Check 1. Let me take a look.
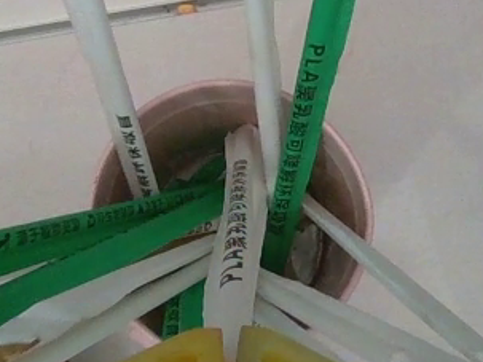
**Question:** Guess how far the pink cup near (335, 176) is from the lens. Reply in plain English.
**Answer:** Approximately 8.9 in.

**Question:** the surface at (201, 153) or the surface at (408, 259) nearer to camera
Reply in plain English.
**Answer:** The surface at (201, 153) is nearer the lens.

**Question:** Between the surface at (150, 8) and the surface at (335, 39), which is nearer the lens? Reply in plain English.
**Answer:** Pretty sure it's the surface at (335, 39).

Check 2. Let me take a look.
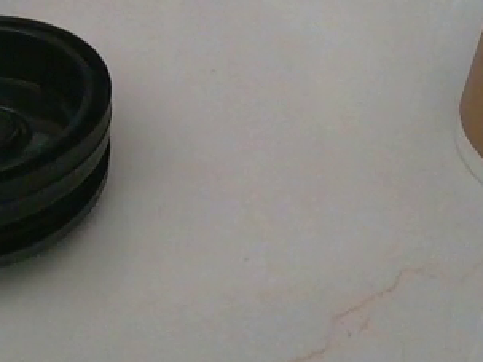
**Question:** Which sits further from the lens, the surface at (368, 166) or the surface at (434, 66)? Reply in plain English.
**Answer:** It's the surface at (434, 66).

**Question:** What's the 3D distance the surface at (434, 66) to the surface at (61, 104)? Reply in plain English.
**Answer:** Roughly 6.4 in in a straight line.

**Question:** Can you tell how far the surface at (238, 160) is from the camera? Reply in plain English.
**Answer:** 9.3 in, roughly.

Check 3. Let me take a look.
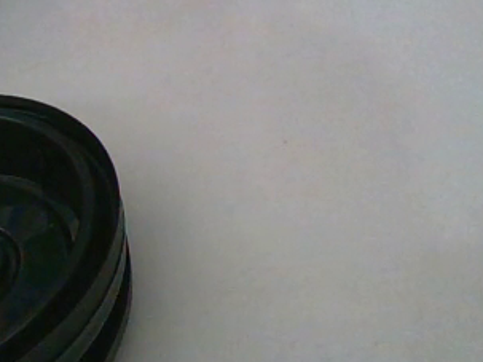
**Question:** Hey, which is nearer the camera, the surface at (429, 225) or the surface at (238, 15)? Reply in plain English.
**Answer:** The surface at (429, 225), it seems.

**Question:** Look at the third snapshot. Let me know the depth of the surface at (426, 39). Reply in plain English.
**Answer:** About 8.7 in.

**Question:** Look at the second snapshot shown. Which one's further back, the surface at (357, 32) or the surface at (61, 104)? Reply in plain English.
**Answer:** I think the surface at (357, 32).

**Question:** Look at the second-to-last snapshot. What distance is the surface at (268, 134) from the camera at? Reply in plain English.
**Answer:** Approximately 9.6 in.

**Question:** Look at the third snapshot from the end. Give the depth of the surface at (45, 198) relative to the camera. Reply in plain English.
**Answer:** Close to 12.9 in.

